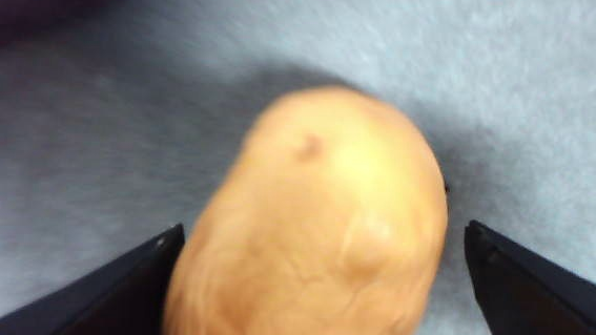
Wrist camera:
Laterally, the potato lies away from the gripper tips by 0.003 metres left.
